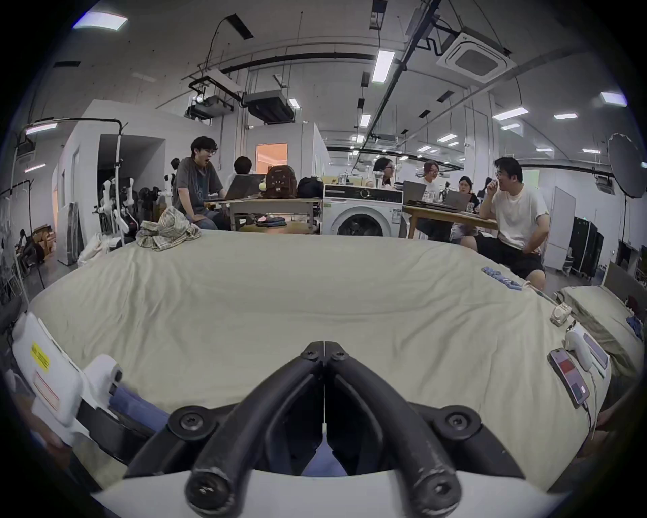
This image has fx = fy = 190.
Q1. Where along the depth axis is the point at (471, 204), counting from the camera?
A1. 5.1 ft

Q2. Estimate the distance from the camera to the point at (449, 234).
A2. 6.2 ft

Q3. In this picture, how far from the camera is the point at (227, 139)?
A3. 15.4 ft

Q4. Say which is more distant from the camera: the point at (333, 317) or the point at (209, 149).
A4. The point at (209, 149)

